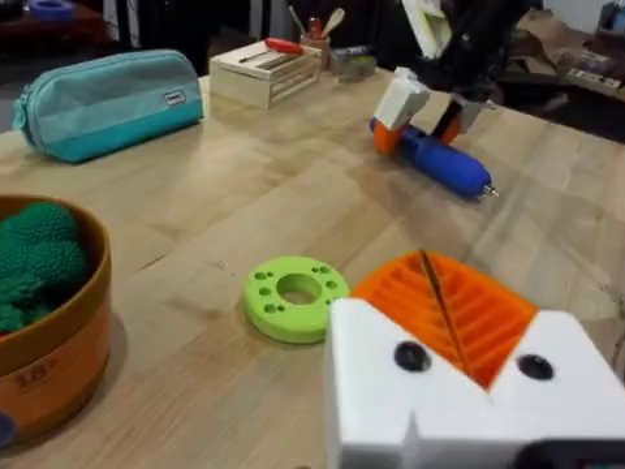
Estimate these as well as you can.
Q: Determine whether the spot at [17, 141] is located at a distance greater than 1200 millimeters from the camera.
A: no
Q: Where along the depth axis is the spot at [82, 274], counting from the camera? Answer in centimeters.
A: roughly 30.0 centimeters
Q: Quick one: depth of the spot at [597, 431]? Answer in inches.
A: roughly 2.7 inches
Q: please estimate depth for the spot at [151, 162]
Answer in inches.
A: roughly 21.7 inches
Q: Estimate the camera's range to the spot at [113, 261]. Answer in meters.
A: roughly 0.414 meters
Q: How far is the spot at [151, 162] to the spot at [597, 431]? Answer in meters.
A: roughly 0.545 meters
